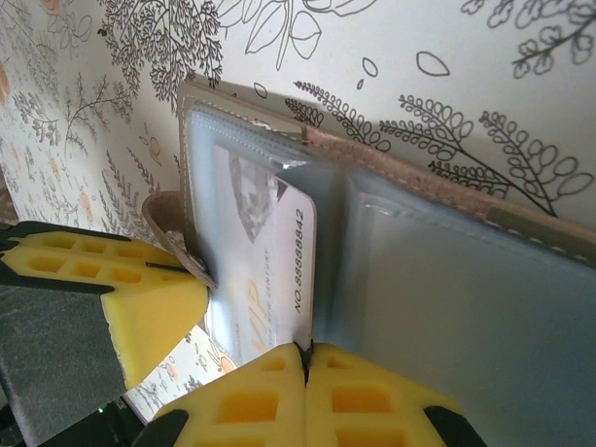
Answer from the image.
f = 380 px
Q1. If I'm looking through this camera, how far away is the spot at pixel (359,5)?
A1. Approx. 2.9 in

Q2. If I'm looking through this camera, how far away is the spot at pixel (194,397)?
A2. Approx. 2.7 in

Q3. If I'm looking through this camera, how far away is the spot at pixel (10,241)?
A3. Approx. 4.9 in

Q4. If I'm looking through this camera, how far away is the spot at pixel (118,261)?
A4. Approx. 5.2 in

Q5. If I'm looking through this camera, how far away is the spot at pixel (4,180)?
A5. Approx. 20.3 in

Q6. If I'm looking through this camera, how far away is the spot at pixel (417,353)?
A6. Approx. 3.2 in

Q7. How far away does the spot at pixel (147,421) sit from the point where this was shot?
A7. Approx. 12.7 in

